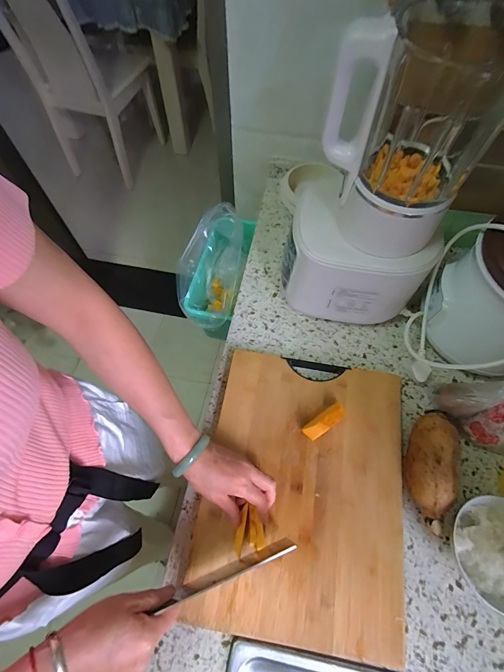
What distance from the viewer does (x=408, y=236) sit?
0.464 m

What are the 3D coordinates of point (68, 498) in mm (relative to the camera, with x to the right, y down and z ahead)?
(-190, 170, 315)

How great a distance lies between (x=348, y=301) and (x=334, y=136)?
0.778 feet

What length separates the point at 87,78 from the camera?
4.960 ft

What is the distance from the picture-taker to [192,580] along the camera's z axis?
0.395 metres

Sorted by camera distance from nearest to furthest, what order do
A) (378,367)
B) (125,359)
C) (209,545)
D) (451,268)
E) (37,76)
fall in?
(125,359)
(209,545)
(451,268)
(378,367)
(37,76)

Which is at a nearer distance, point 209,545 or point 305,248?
point 209,545

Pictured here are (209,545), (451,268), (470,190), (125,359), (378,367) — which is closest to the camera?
(125,359)

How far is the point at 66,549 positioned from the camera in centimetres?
33.0

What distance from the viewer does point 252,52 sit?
712 millimetres

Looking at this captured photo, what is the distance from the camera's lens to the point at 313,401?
526 millimetres

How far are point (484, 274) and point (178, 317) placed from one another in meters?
1.280

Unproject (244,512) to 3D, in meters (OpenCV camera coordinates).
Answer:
(-0.011, 0.255, 0.432)

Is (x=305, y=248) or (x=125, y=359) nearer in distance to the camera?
(x=125, y=359)

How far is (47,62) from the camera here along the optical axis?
4.927 feet

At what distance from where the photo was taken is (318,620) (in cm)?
37.3

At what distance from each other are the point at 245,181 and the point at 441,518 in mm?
874

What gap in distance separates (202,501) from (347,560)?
0.713ft

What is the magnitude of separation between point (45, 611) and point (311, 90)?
0.940 m

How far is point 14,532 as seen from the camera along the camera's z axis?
0.244 meters

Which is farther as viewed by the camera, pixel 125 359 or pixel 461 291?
pixel 461 291

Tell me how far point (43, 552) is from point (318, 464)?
0.360 meters

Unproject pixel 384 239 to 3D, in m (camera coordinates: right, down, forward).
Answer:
(0.192, -0.135, 0.478)
